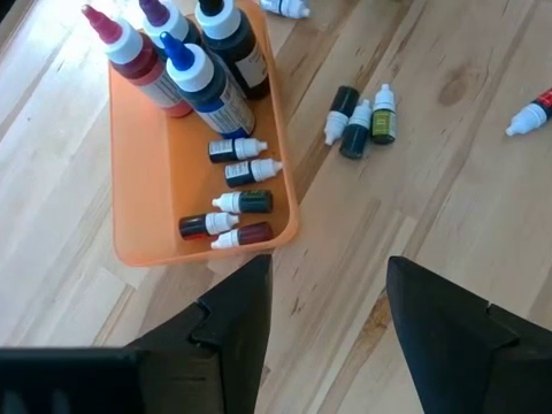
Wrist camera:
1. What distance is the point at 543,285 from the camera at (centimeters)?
24.9 cm.
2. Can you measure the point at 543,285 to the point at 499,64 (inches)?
7.0 in.
